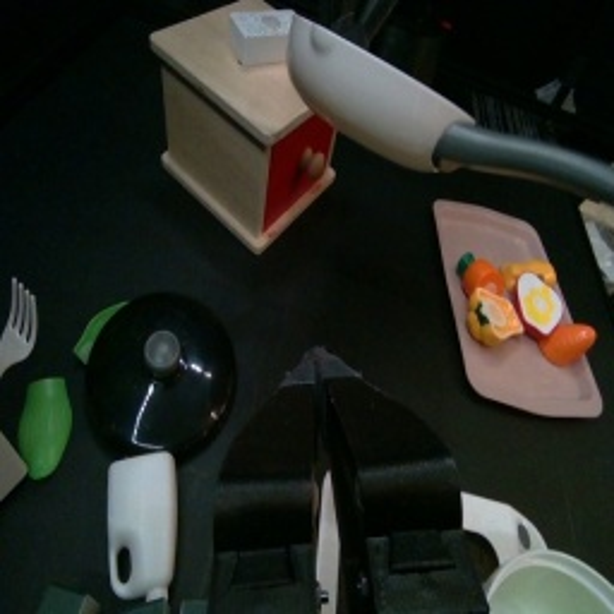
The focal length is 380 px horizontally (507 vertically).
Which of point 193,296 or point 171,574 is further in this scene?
point 193,296

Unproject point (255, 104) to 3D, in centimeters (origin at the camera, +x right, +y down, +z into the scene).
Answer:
(-4.7, -13.6, 33.1)

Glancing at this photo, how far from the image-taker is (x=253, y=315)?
1.189 feet

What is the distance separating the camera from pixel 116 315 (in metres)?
0.31

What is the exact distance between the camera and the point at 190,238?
1.286 ft

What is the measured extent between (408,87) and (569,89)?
0.72 meters

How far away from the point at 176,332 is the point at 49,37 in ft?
1.33

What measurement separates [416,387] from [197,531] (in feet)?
0.70

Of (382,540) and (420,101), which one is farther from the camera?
(420,101)

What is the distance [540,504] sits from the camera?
327 mm

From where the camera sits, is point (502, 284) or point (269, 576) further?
point (502, 284)

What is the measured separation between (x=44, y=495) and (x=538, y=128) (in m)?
0.80

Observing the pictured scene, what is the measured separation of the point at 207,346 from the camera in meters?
0.31

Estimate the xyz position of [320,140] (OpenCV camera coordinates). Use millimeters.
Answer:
(13, -137, 405)

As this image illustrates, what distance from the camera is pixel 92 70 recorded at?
1.617 feet

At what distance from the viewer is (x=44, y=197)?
0.38 meters

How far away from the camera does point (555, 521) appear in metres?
0.32

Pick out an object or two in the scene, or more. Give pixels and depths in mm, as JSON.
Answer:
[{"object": "black round lid", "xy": [161, 372], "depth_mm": 279}, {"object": "white-handled utensil", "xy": [140, 524], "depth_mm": 236}]
